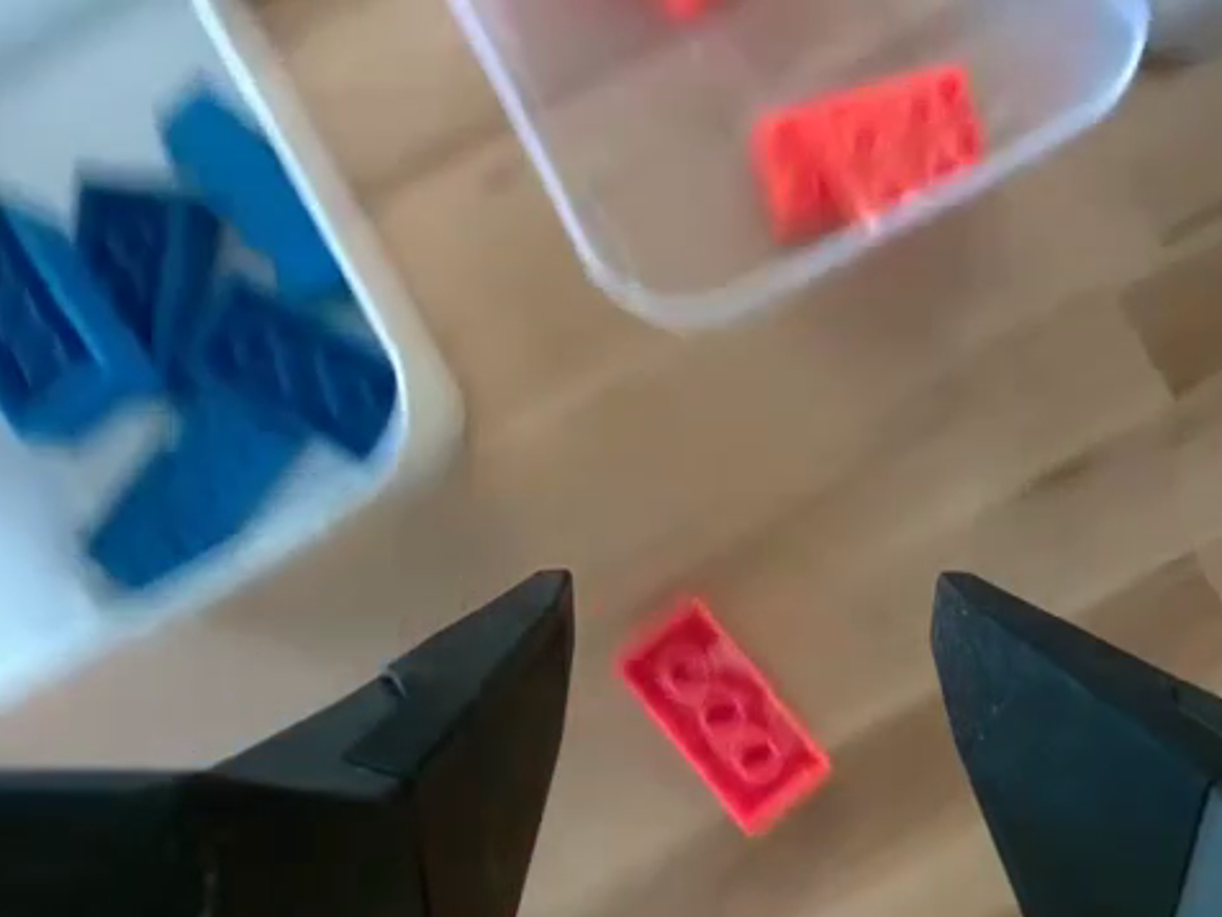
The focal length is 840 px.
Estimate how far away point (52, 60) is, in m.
0.264
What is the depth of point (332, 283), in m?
0.241
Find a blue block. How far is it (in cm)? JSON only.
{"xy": [32, 317], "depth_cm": 21.9}
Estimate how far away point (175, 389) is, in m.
0.244
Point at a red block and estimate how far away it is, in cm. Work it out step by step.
Location: (694, 679)
Edge pixels: (656, 632), (793, 805)
Size in pixels = √((793 - 656)² + (805 - 632)²) = 221 px
Physical size ≈ 6.4 cm
Depth = focal length · physical size / size in pixels = 840 · 6.4 / 221 = 24.3 cm
